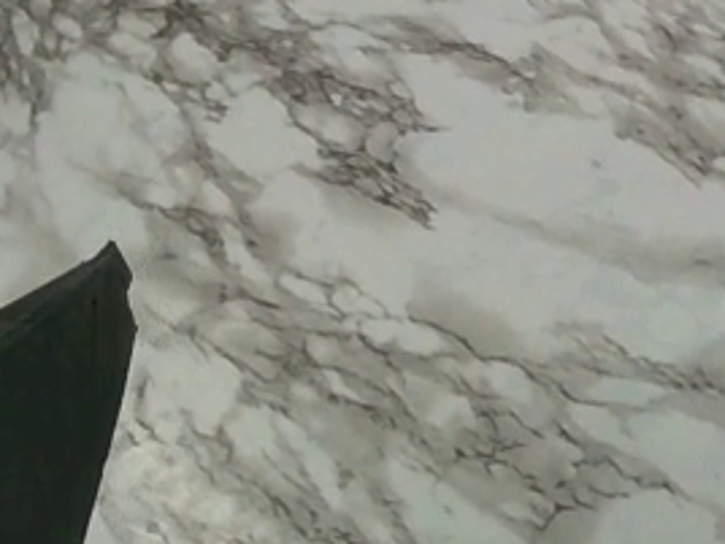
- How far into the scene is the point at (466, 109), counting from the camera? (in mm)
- 503 millimeters
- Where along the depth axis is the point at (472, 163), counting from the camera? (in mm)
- 484 millimeters
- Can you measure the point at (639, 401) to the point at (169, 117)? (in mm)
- 263 millimeters
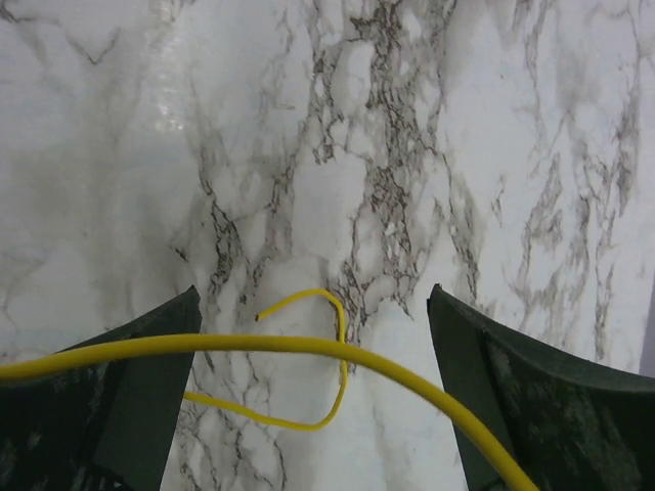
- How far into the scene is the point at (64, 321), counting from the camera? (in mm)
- 163 millimeters
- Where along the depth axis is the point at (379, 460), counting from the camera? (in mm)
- 247 millimeters
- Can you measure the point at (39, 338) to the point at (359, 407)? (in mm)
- 164 millimeters
